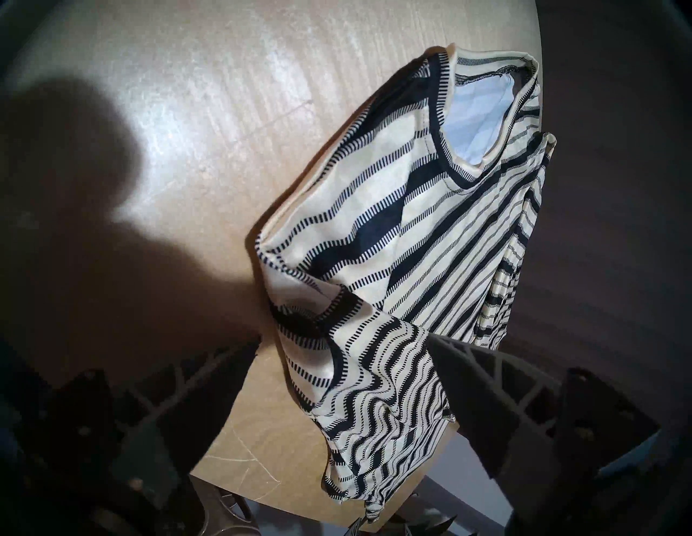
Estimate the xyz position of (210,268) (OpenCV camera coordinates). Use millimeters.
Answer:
(-49, 1, 95)

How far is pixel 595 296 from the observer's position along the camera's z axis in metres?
0.877

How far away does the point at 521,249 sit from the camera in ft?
1.357

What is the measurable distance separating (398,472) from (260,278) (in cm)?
40.0

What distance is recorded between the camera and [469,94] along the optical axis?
17.1cm

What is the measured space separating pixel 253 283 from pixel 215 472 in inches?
4.49

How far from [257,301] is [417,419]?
27.6 cm

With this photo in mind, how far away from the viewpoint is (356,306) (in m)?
0.140

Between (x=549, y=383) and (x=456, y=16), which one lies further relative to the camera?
(x=456, y=16)

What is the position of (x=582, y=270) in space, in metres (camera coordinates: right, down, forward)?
(0.923, 0.013, 0.875)

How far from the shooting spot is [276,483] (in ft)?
0.557

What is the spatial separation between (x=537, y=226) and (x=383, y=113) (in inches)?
43.53

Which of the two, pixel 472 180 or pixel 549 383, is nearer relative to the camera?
pixel 549 383

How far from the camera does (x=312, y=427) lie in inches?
6.95

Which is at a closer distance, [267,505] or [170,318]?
[170,318]

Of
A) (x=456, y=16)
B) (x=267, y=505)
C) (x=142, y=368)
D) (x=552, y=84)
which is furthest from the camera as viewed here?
(x=552, y=84)

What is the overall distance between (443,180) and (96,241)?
0.628 feet

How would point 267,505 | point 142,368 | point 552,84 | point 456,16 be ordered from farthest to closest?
point 552,84 → point 267,505 → point 456,16 → point 142,368

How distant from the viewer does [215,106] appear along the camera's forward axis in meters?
0.078

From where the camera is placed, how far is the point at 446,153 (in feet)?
0.557

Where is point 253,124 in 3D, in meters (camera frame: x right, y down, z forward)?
(-0.031, -0.050, 0.088)

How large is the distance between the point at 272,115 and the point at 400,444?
0.379 meters

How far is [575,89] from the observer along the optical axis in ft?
1.980
